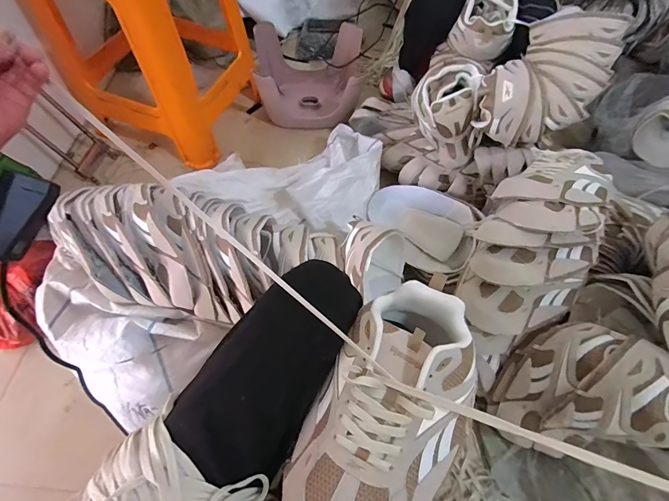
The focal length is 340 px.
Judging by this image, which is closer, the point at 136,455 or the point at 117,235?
the point at 136,455

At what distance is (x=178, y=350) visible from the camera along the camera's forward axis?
0.608 meters

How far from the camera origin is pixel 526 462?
61.9 cm

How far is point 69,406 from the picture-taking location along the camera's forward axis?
0.642 metres

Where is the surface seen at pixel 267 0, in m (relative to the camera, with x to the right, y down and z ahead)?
(-0.215, -0.803, 1.100)

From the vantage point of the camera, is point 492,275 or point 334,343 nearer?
point 334,343

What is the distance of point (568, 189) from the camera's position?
0.558m

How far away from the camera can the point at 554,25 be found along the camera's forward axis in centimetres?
67.8

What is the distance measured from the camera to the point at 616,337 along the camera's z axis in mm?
509

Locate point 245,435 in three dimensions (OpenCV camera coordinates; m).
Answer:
(-0.083, 0.173, 0.321)

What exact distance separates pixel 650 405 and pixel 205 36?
1312 mm

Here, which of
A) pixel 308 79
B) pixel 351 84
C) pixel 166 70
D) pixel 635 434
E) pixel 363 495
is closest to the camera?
pixel 363 495

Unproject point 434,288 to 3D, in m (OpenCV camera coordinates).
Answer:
(0.113, 0.043, 0.387)

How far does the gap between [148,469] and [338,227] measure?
57.0 cm

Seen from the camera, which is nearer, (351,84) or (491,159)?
(491,159)

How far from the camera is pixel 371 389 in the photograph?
31.4 centimetres

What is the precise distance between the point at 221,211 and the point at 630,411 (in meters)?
0.675

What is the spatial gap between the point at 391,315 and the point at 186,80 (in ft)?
2.391

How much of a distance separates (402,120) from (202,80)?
2.242ft

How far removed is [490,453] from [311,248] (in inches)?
20.00

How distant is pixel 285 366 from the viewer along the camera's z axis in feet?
1.123

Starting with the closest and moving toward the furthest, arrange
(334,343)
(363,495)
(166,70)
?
(363,495) → (334,343) → (166,70)

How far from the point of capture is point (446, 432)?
1.063 feet
